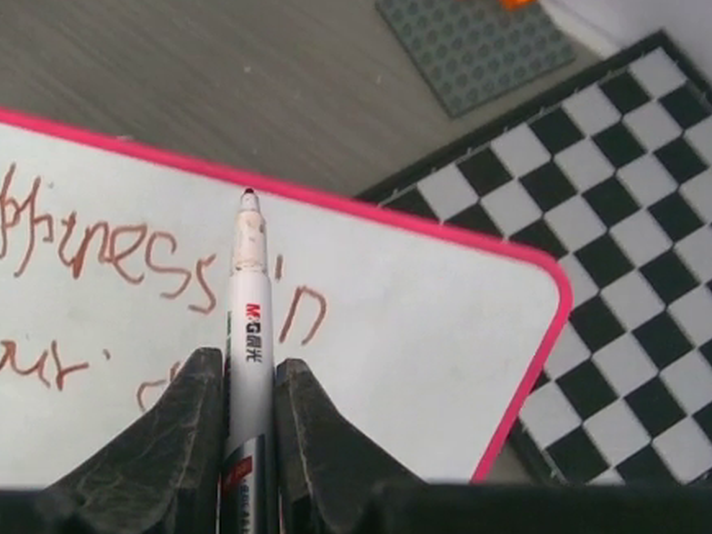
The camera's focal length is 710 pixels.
When you look at this photo, can you tell me which of the two, the spot at pixel (572,210) or the whiteboard at (398,359), is positioned farther away from the camera that took it? Reply in plain English.
Answer: I think the spot at pixel (572,210).
between the spot at pixel (346,66) and the white marker at (247,294) which is further from camera
Reply in plain English.
Answer: I'd go with the spot at pixel (346,66).
Quick one: depth of the spot at pixel (436,161)? Reply in plain English.
Answer: Looks like 582 millimeters.
how far apart the whiteboard at (398,359) and the spot at pixel (428,108)
Reply in plain English.
Answer: Straight line: 312 millimeters.
Compute the norm of the vector from the spot at pixel (436,161) to the white marker at (247,294). Reply in plain English.
Answer: I'd say 450 millimeters.
Estimate how far from the lens the spot at pixel (215,122) is. Reply in plain English.
Answer: 581 millimeters.
Range to the spot at pixel (428,108)? Reply in plain English.
Answer: Close to 610 millimeters.
So how far away from us is the spot at pixel (41,85) in this picture? Reply in plain English.
Answer: I'd estimate 570 millimeters.
